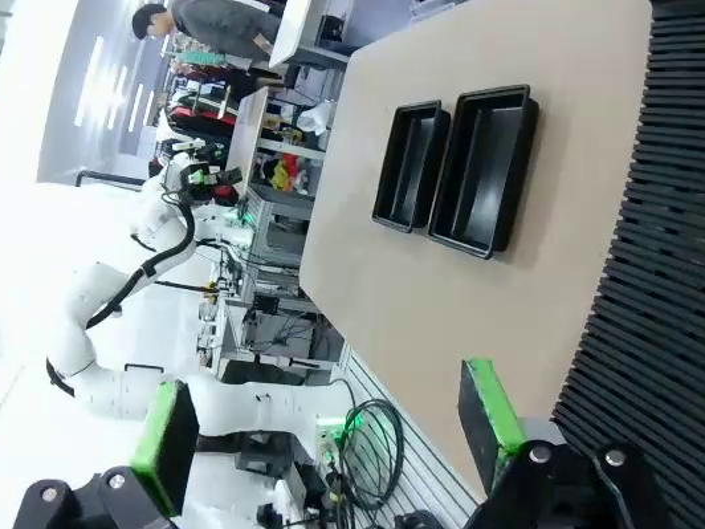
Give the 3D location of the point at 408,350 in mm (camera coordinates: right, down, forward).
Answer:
(78, 120, 655)

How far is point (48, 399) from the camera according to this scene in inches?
124.24

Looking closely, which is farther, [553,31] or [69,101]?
[69,101]

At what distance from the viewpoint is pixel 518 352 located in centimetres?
45.7

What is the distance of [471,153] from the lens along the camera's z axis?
1.884 ft

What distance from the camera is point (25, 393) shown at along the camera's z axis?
10.186 feet

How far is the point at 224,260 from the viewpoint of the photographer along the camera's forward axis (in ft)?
9.530

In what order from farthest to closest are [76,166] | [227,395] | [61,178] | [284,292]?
1. [76,166]
2. [61,178]
3. [284,292]
4. [227,395]

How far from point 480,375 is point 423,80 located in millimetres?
696

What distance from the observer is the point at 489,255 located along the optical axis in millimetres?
478

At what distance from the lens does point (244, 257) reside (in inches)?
101.11

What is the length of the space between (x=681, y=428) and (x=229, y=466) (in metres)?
3.837

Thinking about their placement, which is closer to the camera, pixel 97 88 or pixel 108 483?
pixel 108 483

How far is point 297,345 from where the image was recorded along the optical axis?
11.172ft

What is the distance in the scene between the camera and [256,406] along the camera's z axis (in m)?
1.015

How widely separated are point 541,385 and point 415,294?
0.273 meters

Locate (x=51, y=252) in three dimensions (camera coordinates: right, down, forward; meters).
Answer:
(-2.426, -0.084, 3.336)

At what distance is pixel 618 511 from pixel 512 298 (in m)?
0.420

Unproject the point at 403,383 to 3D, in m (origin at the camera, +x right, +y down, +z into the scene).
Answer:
(0.072, 0.167, 0.656)

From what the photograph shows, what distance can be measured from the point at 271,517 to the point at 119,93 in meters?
5.682

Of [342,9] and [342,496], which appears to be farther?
[342,9]

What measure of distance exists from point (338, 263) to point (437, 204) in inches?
15.40

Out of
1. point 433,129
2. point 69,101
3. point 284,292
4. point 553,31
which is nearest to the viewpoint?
point 553,31
